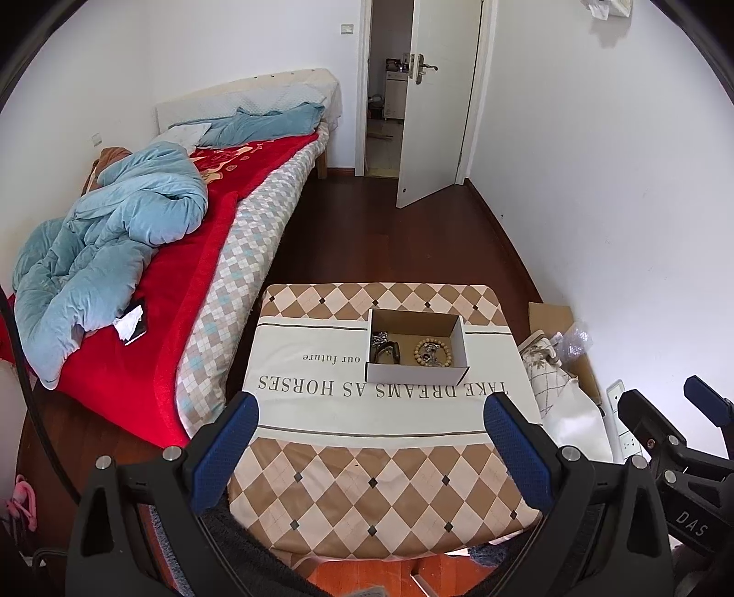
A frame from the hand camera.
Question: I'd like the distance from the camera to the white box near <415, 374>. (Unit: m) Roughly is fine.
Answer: I'd say 0.48 meters.

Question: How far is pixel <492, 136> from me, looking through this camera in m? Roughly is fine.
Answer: Looks like 1.58 meters.

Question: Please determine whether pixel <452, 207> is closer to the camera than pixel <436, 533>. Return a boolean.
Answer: false

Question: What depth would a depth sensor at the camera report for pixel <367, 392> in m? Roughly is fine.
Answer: Looks like 0.50 meters.

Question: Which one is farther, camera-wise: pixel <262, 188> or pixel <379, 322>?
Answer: Pixel <262, 188> is the farther one.

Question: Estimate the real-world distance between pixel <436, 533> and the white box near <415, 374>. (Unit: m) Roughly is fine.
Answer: Roughly 0.28 meters in a straight line.

